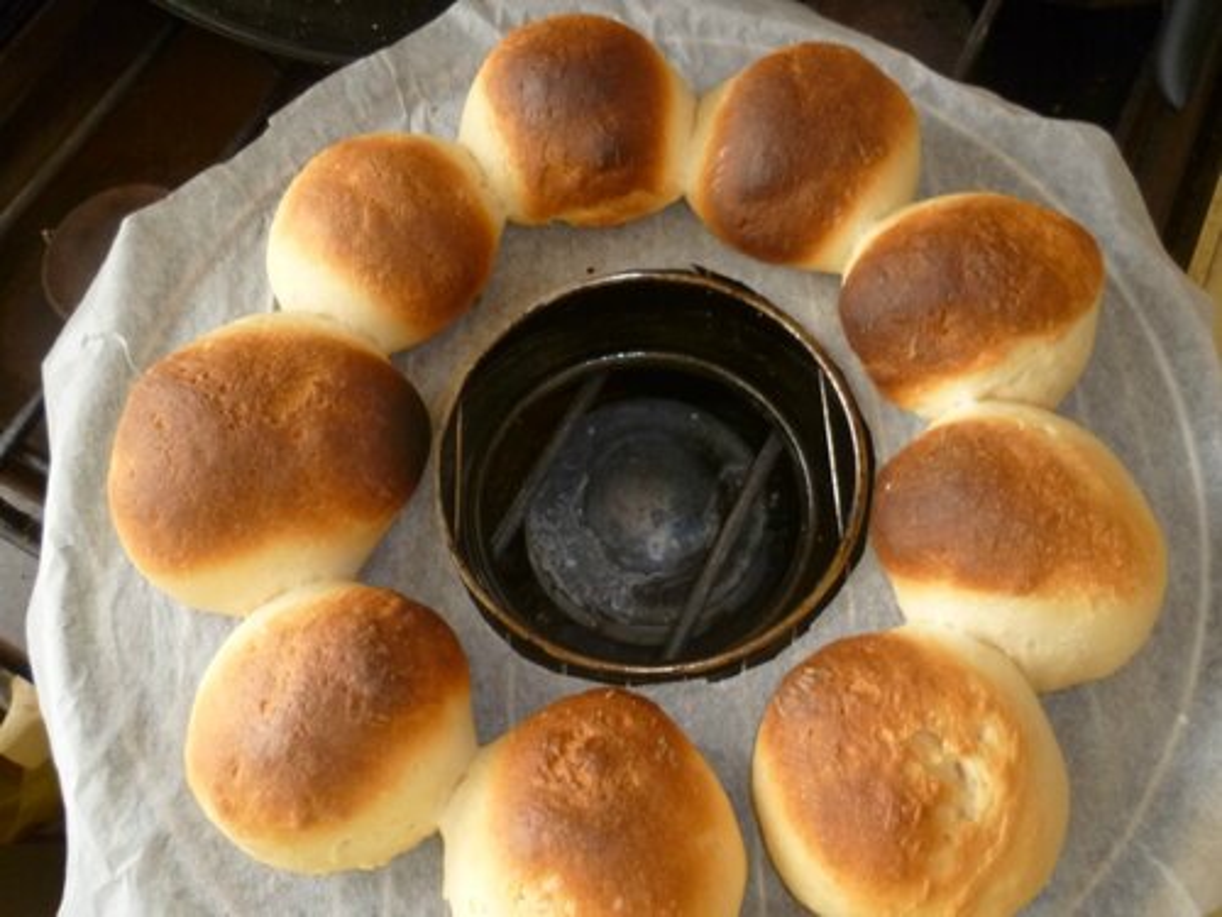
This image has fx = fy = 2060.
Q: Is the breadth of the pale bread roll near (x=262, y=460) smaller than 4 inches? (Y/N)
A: Y
